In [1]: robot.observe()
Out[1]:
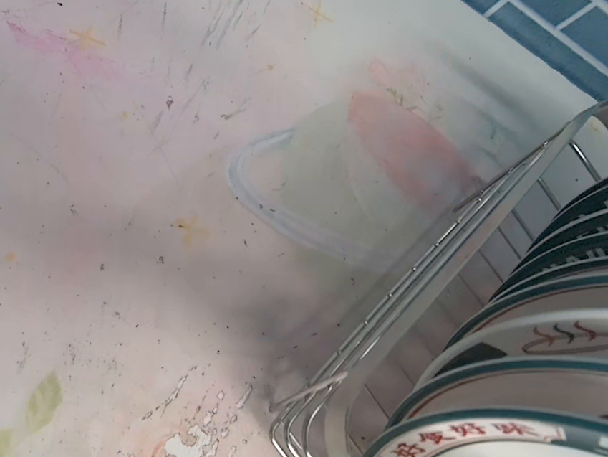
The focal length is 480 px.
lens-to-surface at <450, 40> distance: 51cm
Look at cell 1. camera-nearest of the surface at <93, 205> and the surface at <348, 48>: The surface at <93, 205>
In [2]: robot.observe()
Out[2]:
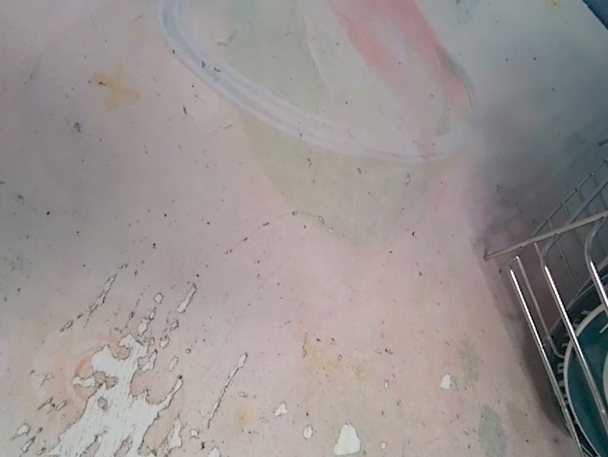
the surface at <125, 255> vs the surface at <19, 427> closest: The surface at <19, 427>
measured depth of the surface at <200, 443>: 23cm
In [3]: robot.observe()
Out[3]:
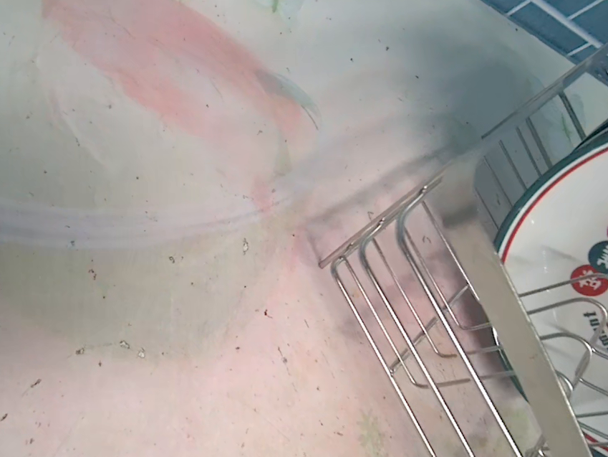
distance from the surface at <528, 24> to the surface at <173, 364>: 57cm
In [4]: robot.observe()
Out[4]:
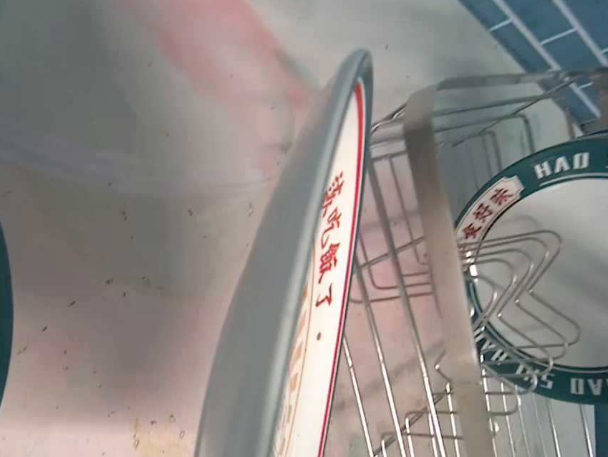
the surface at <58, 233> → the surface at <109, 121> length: 6cm
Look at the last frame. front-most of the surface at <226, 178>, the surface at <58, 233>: The surface at <58, 233>
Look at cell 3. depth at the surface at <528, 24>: 63cm
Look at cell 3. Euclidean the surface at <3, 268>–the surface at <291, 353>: 16cm
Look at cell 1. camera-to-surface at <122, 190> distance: 29cm
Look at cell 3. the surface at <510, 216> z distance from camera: 33cm
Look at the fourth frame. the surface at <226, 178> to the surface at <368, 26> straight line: 21cm
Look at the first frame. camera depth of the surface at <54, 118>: 28cm
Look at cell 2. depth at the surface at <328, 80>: 33cm
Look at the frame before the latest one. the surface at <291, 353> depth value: 27cm
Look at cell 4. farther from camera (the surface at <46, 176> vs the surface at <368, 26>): The surface at <368, 26>
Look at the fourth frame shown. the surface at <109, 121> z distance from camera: 24cm
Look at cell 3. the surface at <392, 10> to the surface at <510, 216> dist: 19cm
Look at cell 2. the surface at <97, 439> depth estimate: 20cm
